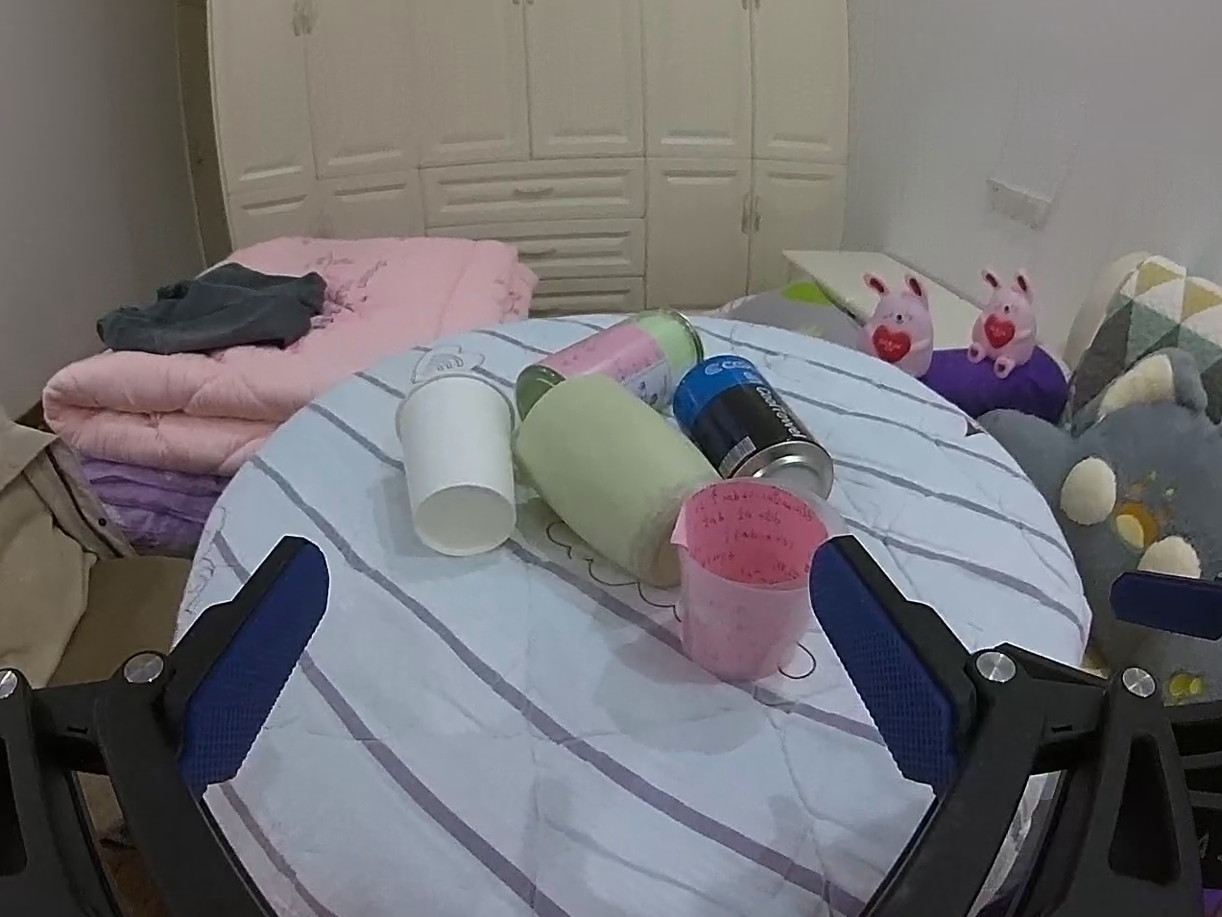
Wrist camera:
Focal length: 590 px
(1) After turning the picture upside down, would the pink-and-green can near x=622, y=355 end up nearer the top edge than the pink translucent cup near x=739, y=595? Format: JSON
Solution: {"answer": "no"}
(2) Suppose a leash fixed at the camera lets a toy go as far as the blue-and-black can near x=747, y=422 at most. Could the toy get to the pink translucent cup near x=739, y=595? Format: JSON
Solution: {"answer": "yes"}
(3) Which statement about distance from the camera is false: the blue-and-black can near x=747, y=422 is nearer or the pink translucent cup near x=739, y=595 is nearer? Format: JSON
Solution: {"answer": "the blue-and-black can is nearer"}
